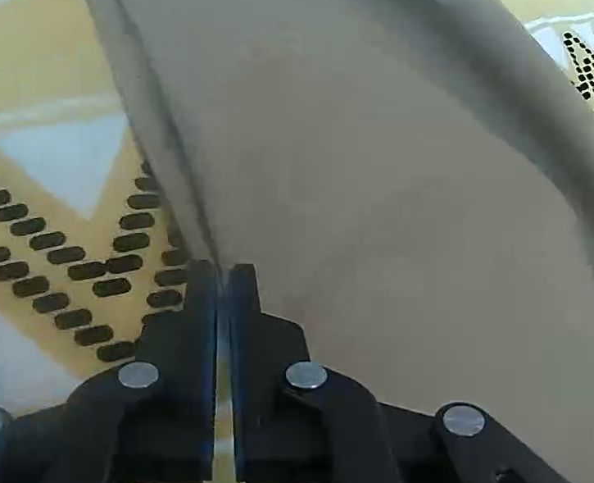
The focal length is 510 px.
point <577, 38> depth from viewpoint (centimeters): 31
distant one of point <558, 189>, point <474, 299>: point <558, 189>
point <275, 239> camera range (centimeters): 15
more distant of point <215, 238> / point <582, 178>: point <582, 178>
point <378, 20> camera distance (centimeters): 20
